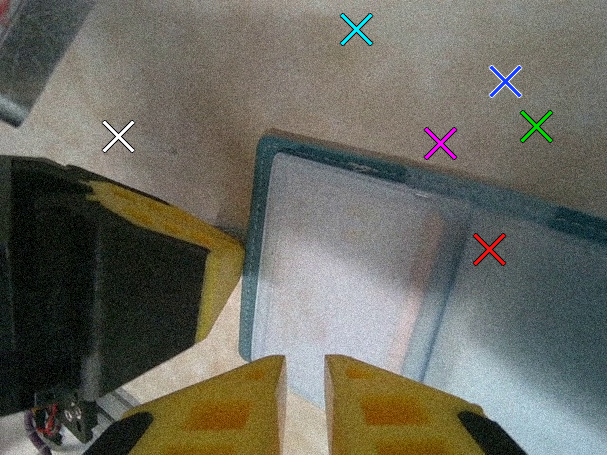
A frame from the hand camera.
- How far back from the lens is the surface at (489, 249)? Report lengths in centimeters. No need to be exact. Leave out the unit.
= 10
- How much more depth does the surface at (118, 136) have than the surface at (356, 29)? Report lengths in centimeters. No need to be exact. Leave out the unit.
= 8
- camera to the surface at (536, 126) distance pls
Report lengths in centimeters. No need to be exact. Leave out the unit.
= 10
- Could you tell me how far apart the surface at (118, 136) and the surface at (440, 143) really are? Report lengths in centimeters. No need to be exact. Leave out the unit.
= 16
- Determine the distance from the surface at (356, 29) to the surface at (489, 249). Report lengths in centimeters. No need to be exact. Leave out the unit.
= 8
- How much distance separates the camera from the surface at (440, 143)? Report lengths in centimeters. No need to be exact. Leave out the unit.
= 11
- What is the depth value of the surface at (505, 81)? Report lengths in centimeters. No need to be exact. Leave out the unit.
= 10
